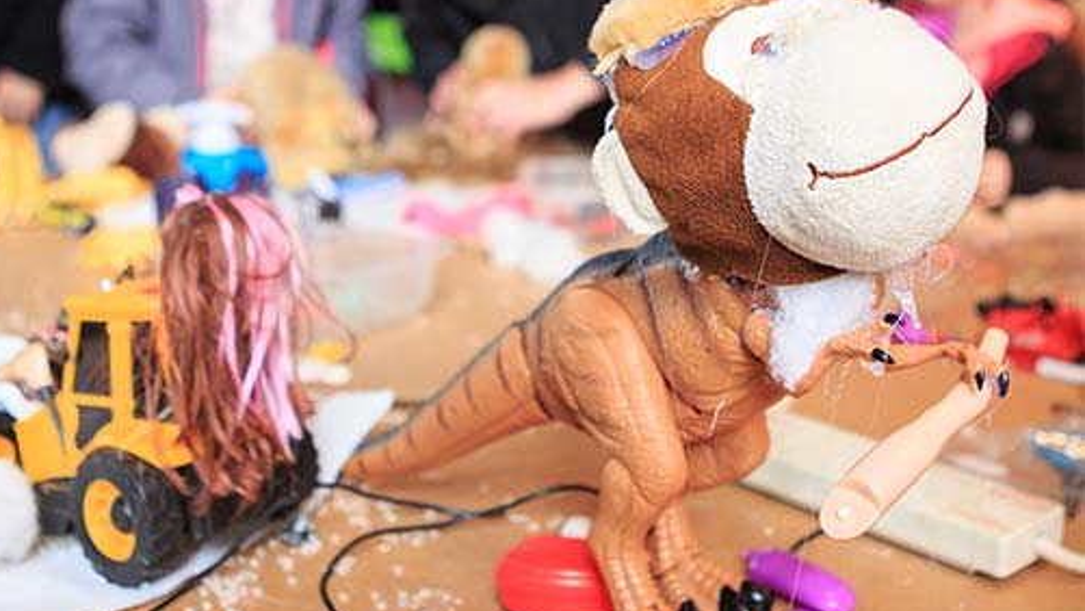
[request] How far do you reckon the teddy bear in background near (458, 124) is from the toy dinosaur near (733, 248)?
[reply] ~131 cm
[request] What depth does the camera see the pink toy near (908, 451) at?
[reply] ~107 cm
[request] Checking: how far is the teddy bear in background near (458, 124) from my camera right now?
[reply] ~241 cm
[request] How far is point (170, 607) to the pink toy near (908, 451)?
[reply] ~43 cm
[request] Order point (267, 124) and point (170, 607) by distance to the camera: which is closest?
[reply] point (170, 607)
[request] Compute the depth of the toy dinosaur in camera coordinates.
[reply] ~111 cm
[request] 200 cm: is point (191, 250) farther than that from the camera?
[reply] no
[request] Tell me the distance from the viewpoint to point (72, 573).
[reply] ~126 cm
